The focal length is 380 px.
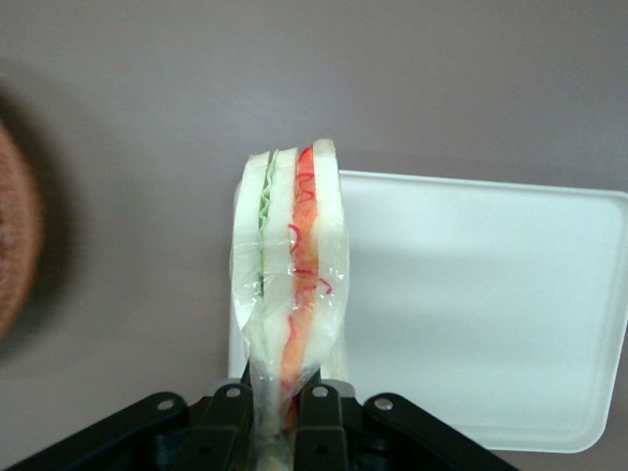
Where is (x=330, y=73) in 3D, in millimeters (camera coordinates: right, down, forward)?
(12, -147, 332)

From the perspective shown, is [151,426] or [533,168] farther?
[533,168]

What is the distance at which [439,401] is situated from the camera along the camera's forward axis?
379 mm

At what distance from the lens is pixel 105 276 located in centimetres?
35.4

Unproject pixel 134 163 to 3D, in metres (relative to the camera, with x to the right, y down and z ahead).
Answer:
(-0.163, -0.069, 0.340)

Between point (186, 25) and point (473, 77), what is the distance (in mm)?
254

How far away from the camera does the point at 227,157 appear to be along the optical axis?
0.34 m

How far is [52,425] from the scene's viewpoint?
1.236ft

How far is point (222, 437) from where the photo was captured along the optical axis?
0.294 ft

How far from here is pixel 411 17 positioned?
327 millimetres

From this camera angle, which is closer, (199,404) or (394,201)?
(199,404)

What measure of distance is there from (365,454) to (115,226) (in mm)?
321

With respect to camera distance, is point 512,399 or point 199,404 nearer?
point 199,404

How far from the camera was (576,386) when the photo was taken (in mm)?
380

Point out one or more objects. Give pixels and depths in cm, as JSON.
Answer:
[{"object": "cream tray", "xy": [491, 293], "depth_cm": 36.3}, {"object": "reddish-brown wicker basket", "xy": [16, 245], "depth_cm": 29.0}, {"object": "sandwich", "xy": [292, 275], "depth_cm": 14.6}]

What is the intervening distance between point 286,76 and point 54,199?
0.24 m

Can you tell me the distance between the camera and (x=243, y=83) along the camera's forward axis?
33.2 cm

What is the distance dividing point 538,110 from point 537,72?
0.03 meters
